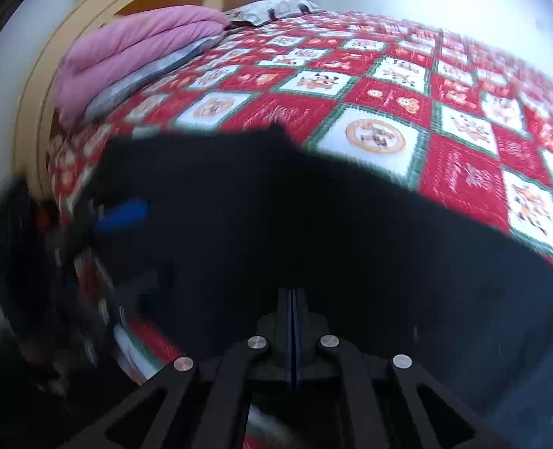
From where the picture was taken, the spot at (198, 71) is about 401mm away.
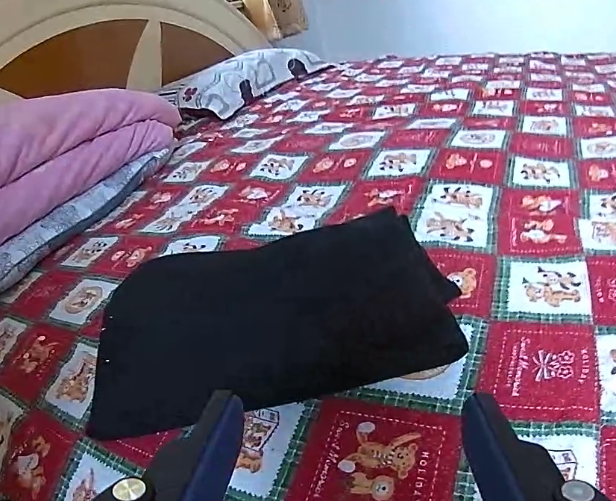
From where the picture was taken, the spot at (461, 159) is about 593mm away.
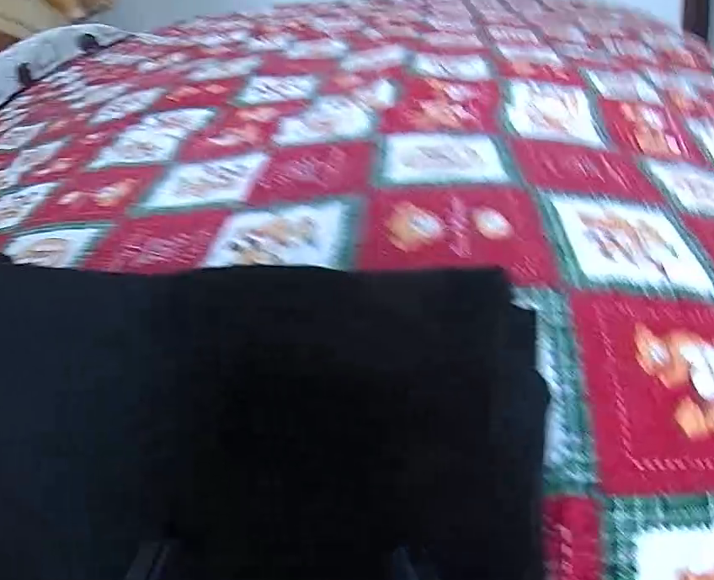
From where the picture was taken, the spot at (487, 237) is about 254mm away.
